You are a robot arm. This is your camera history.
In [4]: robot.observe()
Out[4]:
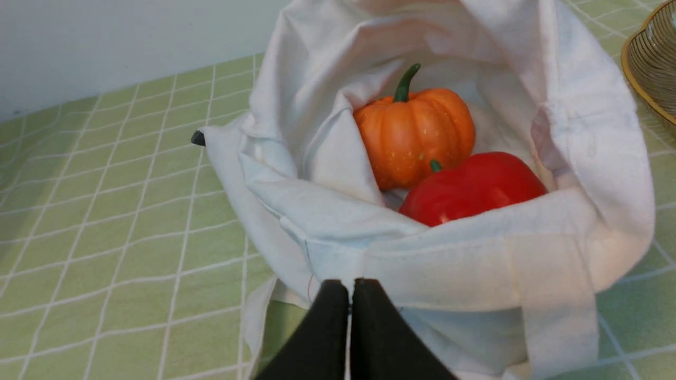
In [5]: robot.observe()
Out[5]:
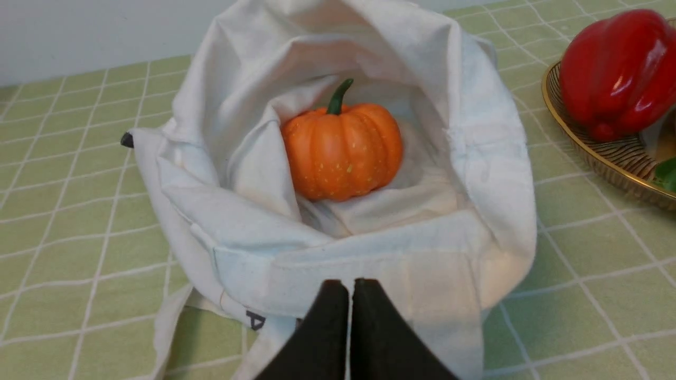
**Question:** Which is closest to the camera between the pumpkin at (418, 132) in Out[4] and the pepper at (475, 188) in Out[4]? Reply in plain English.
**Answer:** Comparing the pumpkin at (418, 132) in Out[4] with the pepper at (475, 188) in Out[4], the nearer to the camera is the pepper.

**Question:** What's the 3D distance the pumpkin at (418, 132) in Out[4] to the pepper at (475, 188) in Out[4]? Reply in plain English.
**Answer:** In the real scene, the pumpkin at (418, 132) in Out[4] and the pepper at (475, 188) in Out[4] are separated by 6.2 cm, point to point.

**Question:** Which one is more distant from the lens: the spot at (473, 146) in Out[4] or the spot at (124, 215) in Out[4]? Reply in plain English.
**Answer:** Measured from the camera, the farther of the spot at (473, 146) in Out[4] and the spot at (124, 215) in Out[4] is the spot at (124, 215) in Out[4].

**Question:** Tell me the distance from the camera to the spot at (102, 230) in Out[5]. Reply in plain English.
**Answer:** The spot at (102, 230) in Out[5] is at a depth of 34.1 cm.

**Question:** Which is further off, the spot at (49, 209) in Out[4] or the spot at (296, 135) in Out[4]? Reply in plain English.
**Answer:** Comparing the spot at (49, 209) in Out[4] with the spot at (296, 135) in Out[4], the object at greater depth is the spot at (49, 209) in Out[4].

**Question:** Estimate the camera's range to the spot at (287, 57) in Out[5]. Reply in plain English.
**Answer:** The estimated depth of the spot at (287, 57) in Out[5] from the camera is 29.6 cm.

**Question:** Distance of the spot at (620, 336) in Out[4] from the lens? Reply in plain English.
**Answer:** Seen from the camera, the spot at (620, 336) in Out[4] lies at a depth of 23.1 cm.

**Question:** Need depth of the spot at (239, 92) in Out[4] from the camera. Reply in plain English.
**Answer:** From the lens, the spot at (239, 92) in Out[4] is about 48.9 cm away.

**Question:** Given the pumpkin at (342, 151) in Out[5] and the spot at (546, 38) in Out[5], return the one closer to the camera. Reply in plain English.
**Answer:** Comparing the pumpkin at (342, 151) in Out[5] and the spot at (546, 38) in Out[5], the smaller distance from the camera belongs to the pumpkin at (342, 151) in Out[5].

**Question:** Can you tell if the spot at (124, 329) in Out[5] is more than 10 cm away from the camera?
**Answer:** yes

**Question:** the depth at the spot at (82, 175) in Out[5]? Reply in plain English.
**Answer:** The spot at (82, 175) in Out[5] sits 39.1 cm from the camera.

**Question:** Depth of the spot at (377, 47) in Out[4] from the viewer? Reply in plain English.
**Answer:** In camera coordinates, the spot at (377, 47) in Out[4] has a depth of 29.8 cm.

